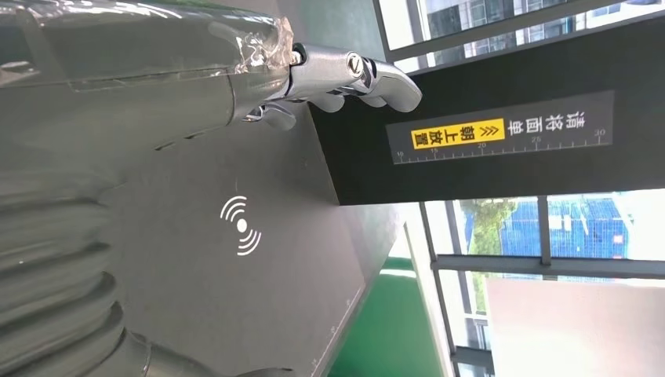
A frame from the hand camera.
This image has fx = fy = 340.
(1) Checking: how far is the spot at (x=118, y=194) from my camera right now? Roughly is fine.
Solution: Roughly 19 cm from the viewpoint.
(2) Say the depth of the spot at (x=203, y=354). Roughly is fine.
Solution: Estimated at 24 cm.
(3) Compute the norm of the vector from the spot at (x=203, y=354) to the spot at (x=310, y=113). Roughly is fine.
Solution: Close to 28 cm.
(4) the depth at the spot at (x=310, y=113)? Roughly is fine.
Solution: That's 41 cm.
